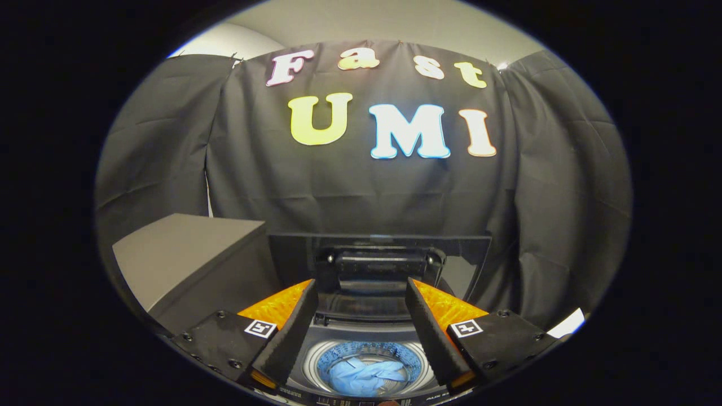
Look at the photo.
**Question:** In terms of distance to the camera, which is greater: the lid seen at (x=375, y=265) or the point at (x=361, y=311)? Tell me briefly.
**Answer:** The point at (x=361, y=311) is deeper.

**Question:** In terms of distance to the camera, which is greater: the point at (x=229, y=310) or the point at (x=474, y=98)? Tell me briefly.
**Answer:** The point at (x=474, y=98) is deeper.

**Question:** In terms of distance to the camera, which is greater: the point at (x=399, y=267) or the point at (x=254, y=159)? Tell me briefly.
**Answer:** The point at (x=254, y=159) is deeper.

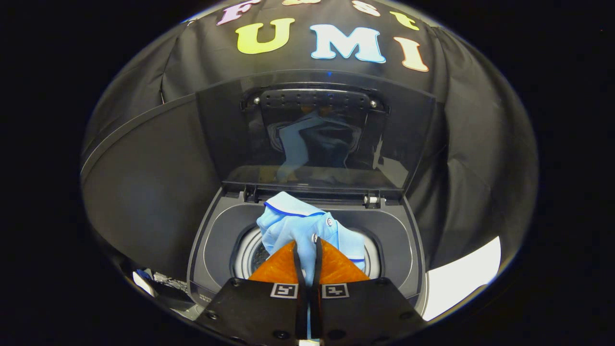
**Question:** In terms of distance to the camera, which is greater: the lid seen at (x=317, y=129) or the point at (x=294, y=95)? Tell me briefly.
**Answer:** The lid seen at (x=317, y=129) is deeper.

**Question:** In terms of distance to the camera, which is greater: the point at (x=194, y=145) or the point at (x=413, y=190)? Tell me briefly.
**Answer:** The point at (x=413, y=190) is deeper.

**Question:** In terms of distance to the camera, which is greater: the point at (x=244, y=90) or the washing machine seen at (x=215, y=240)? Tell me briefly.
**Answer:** The washing machine seen at (x=215, y=240) is deeper.

